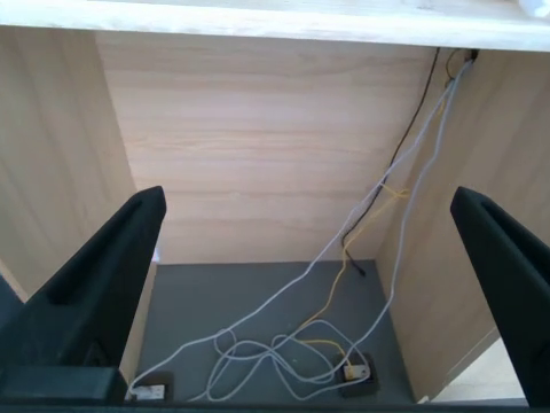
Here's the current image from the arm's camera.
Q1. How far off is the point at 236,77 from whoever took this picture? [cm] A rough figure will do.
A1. 82

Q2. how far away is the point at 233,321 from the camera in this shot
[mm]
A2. 1119

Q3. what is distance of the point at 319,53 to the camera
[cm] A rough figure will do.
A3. 79

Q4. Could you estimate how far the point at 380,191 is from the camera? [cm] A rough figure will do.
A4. 106

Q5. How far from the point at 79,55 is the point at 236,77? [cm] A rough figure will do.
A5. 29

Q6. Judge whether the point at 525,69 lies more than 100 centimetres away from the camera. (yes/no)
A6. no

